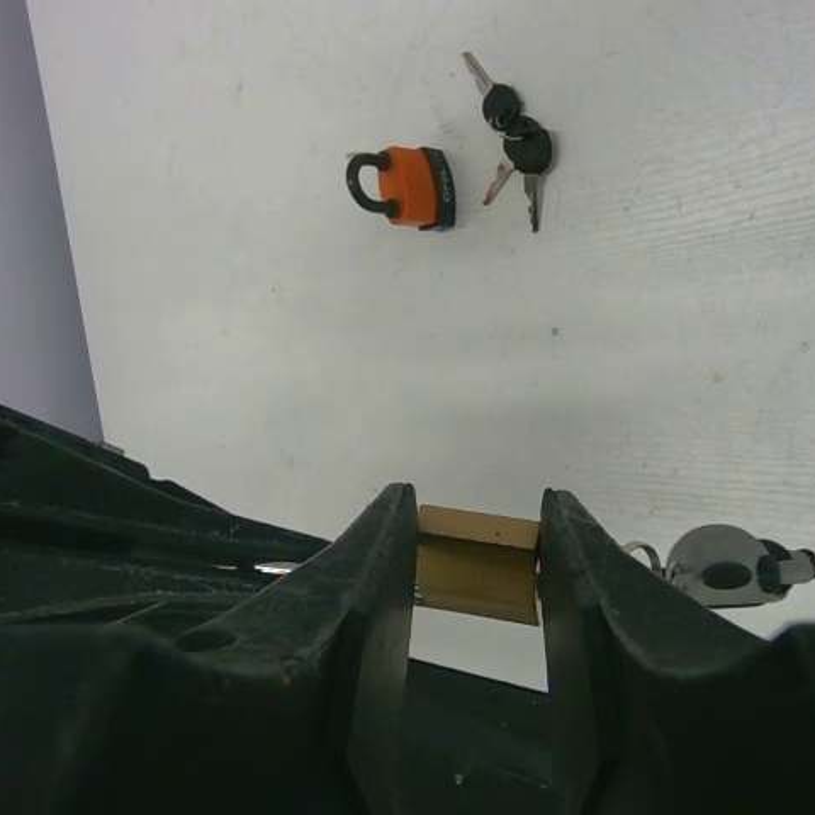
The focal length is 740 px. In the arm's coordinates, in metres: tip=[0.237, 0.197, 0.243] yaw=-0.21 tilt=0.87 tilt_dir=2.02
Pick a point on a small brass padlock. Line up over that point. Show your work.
Small brass padlock: at (477, 561)
Spot straight below the gripper: (788, 354)
Gap right in the image ≈ -0.001 m
Gap up in the image ≈ -0.015 m
Image right, in the arm's axes = (cos(yaw), sin(yaw)) = (cos(-0.21), sin(-0.21)) = (0.978, -0.208)
Image up, in the arm's axes = (-sin(yaw), cos(yaw)) = (0.208, 0.978)
Move = gap right * image right + gap up * image up = -0.001 * (0.978, -0.208) + (-0.015) * (0.208, 0.978) = (-0.004, -0.014) m
Goal = tip + move = (0.237, 0.197) + (-0.004, -0.014) = (0.233, 0.183) m
Distance to move = sqrt((-0.004)^2 + (-0.014)^2) = 0.015 m
Lined up before the move (within 0.02 m)? 0.015 < 0.02, so yes
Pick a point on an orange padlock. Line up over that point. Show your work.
Orange padlock: at (406, 185)
Spot straight below the gripper: (788, 354)
Gap right in the image ≈ -0.199 m
Gap up in the image ≈ 0.080 m
Image right, in the arm's axes = (cos(yaw), sin(yaw)) = (cos(-0.21), sin(-0.21)) = (0.978, -0.208)
Image up, in the arm's axes = (-sin(yaw), cos(yaw)) = (0.208, 0.978)
Move = gap right * image right + gap up * image up = -0.199 * (0.978, -0.208) + 0.080 * (0.208, 0.978) = (-0.178, 0.120) m
Goal = tip + move = (0.237, 0.197) + (-0.178, 0.120) = (0.059, 0.317) m
Distance to move = sqrt((-0.178)^2 + 0.120^2) = 0.215 m
Lined up before the move (within 0.02 m)? 0.215 >= 0.02, so no
